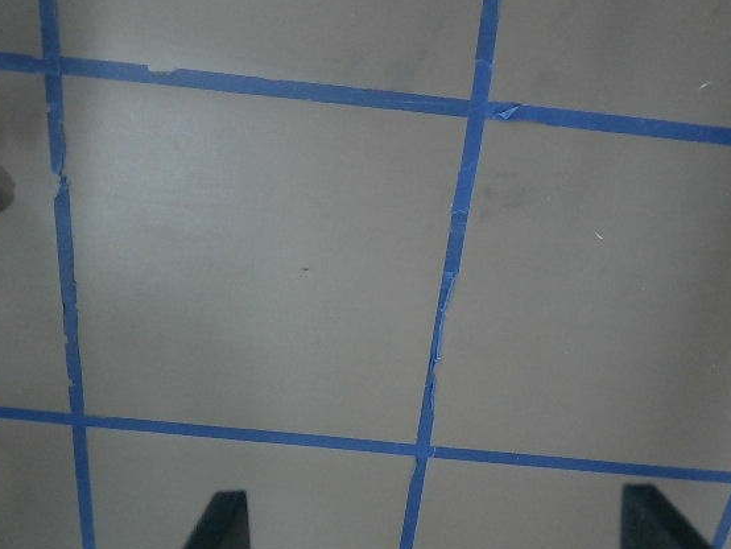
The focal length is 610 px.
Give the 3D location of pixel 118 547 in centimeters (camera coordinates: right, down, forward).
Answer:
(-19.0, 20.9, 47.3)

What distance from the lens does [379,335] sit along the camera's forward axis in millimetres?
404

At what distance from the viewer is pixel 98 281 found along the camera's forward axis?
397mm

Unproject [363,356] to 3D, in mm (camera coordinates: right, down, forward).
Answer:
(-1, 55, 410)

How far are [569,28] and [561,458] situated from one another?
0.941 feet

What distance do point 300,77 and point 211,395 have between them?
21.9 cm

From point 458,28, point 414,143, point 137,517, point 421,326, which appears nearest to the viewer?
point 458,28

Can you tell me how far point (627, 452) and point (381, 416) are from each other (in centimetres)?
17.8

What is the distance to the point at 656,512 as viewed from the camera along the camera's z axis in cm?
12.6

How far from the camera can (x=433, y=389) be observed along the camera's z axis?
1.370ft

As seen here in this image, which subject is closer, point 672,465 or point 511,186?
point 511,186

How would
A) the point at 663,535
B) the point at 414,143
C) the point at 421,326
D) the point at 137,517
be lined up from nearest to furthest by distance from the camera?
the point at 663,535 → the point at 414,143 → the point at 421,326 → the point at 137,517

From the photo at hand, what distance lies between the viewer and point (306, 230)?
1.250 ft

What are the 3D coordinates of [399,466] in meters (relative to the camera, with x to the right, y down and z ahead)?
(0.024, 0.139, 0.440)

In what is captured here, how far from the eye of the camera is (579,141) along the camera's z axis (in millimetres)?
357

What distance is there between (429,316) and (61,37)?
269 millimetres

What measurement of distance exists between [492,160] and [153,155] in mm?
201

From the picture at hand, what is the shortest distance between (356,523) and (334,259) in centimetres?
21.0

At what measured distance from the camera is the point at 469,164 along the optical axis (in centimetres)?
36.4

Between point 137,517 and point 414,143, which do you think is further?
point 137,517

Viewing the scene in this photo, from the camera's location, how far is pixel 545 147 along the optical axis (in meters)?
0.36

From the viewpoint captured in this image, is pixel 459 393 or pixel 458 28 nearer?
pixel 458 28

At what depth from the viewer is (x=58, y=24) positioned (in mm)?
344
